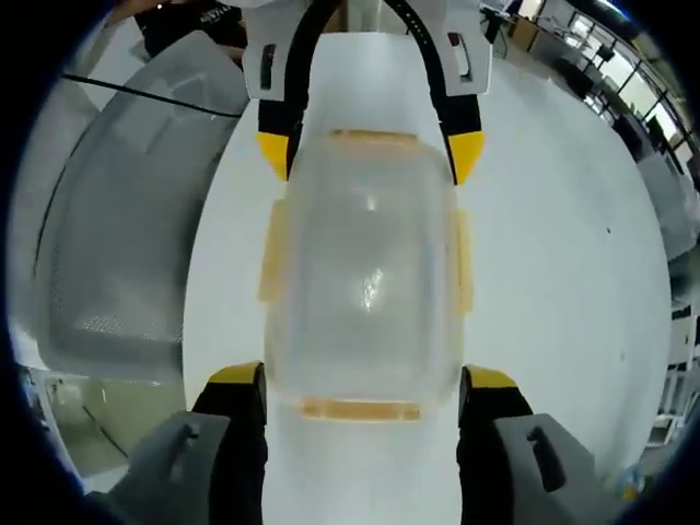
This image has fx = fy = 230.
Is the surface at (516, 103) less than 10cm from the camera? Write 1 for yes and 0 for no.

0

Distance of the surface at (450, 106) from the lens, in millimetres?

Estimated at 88mm.

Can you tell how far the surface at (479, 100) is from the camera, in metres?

0.263m from the camera.

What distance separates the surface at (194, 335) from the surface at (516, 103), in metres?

Straight line: 0.595m.

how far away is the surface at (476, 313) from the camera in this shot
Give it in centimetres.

Looks like 18.7cm.

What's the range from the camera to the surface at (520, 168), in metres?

About 0.228m from the camera.

